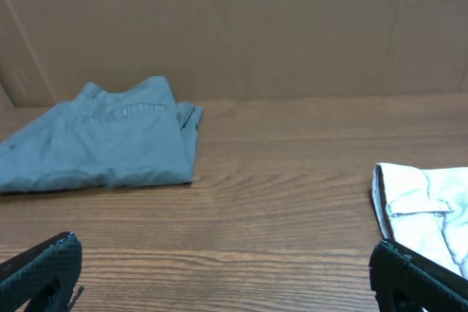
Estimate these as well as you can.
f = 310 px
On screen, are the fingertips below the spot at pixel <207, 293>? No.
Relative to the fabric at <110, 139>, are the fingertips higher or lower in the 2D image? Lower.
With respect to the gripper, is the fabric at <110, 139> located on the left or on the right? Left.
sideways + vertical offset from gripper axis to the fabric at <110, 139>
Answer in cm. Left 16.9 centimetres and down 11.8 centimetres.
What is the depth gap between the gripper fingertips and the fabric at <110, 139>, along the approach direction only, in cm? 32.5 centimetres.
